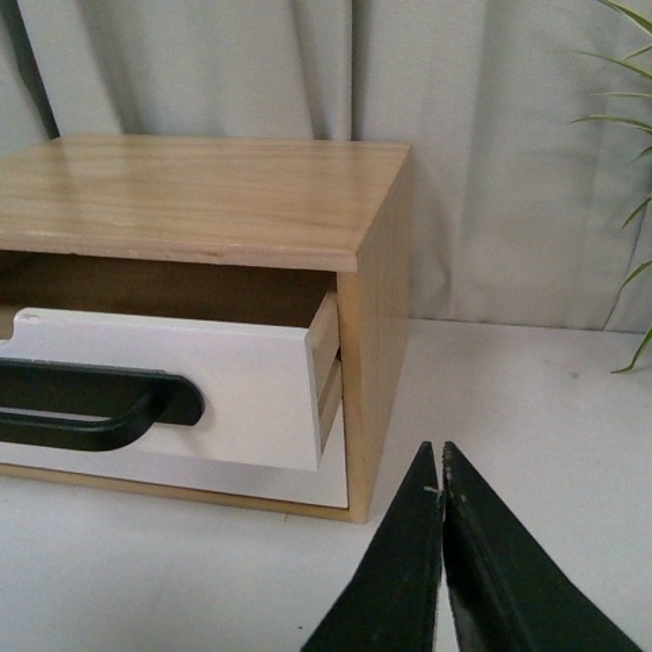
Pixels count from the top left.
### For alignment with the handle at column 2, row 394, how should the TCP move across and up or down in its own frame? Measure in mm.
196 millimetres to the left; 90 millimetres down

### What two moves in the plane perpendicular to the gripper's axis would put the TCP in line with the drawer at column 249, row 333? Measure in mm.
66 millimetres to the left; 49 millimetres down

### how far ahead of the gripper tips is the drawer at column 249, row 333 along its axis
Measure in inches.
5.0 inches

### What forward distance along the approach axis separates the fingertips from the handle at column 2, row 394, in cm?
13.7 centimetres

